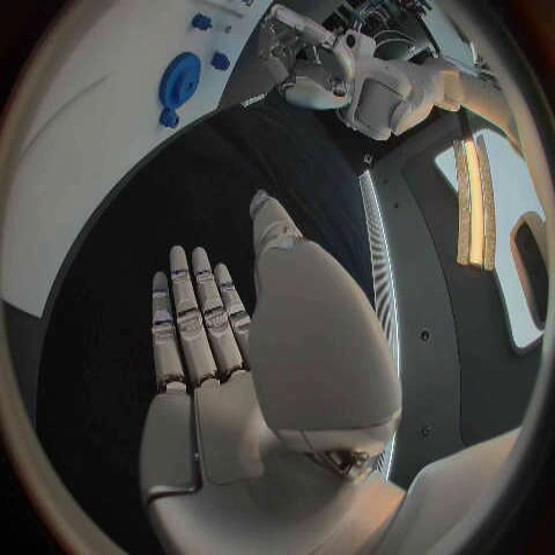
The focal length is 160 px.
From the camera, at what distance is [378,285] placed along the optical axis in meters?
1.40

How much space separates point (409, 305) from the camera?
44.57 inches

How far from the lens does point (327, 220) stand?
44.60 inches

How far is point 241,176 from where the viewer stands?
2.238ft

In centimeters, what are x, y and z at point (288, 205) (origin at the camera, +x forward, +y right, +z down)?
(87.2, 8.8, -33.5)

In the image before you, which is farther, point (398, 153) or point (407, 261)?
point (398, 153)

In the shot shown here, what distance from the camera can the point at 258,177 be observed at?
758 millimetres

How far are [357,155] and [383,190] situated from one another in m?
0.73

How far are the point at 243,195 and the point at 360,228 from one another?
1471 mm

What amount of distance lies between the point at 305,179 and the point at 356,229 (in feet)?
2.62

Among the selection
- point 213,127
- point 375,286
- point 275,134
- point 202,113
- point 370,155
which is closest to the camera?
point 202,113

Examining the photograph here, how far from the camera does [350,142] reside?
206.3 centimetres

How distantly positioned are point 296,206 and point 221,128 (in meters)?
0.57

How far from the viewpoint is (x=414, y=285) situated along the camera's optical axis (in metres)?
1.16

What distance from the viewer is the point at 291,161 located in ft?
3.36

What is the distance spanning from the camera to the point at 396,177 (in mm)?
1712

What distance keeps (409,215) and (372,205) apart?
1.953 ft

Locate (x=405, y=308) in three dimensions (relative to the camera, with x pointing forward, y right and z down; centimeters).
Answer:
(116.1, 124.8, 23.5)

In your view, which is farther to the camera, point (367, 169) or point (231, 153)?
point (367, 169)

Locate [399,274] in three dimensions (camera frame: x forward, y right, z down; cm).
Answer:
(132.2, 131.5, -2.1)

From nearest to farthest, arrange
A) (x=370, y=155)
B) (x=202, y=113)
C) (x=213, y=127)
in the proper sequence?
1. (x=202, y=113)
2. (x=213, y=127)
3. (x=370, y=155)

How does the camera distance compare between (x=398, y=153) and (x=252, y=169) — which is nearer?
(x=252, y=169)

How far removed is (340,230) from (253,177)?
84.5 centimetres
